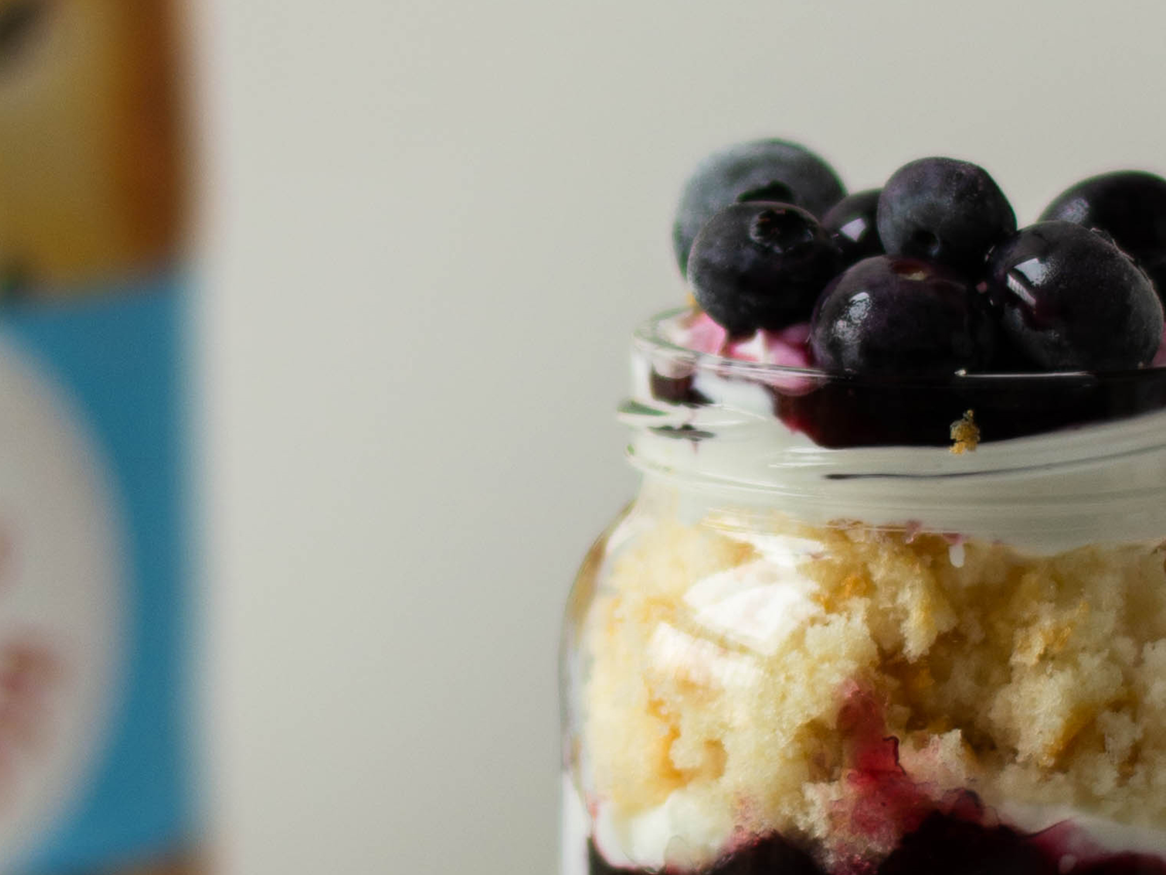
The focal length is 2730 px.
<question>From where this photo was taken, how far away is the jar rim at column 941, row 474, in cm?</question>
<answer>25.3</answer>
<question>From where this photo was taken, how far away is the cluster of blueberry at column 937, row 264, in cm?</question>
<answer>26.0</answer>
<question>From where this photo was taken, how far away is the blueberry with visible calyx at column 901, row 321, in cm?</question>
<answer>25.0</answer>
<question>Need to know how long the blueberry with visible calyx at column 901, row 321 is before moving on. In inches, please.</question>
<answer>0.6</answer>
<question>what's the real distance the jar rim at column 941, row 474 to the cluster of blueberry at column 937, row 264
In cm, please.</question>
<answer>2.1</answer>
